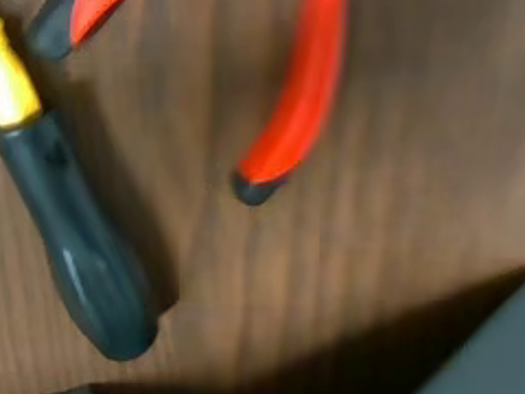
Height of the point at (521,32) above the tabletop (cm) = 0.0
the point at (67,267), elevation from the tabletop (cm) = 1.7
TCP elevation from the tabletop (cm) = 10.0
